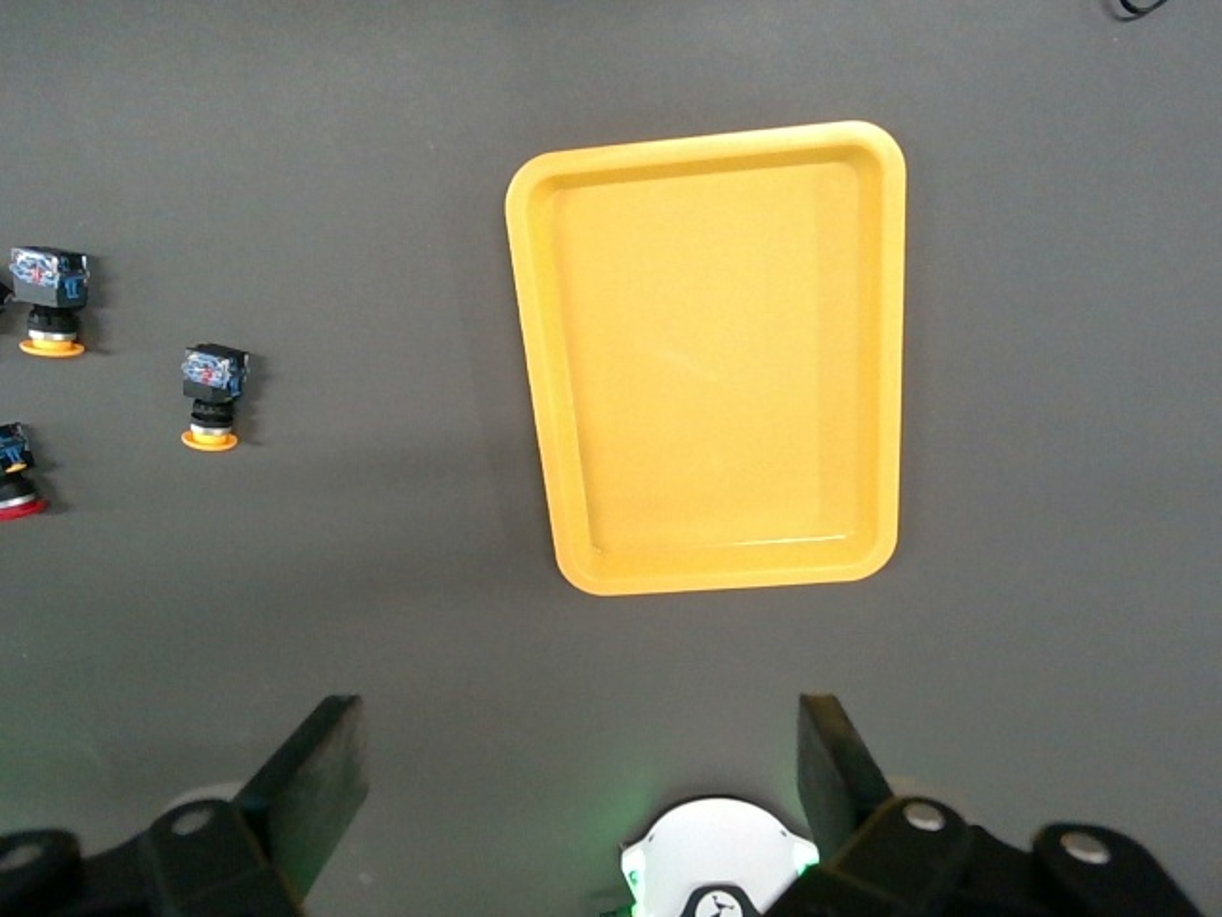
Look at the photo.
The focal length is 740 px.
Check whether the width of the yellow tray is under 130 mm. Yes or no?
No.
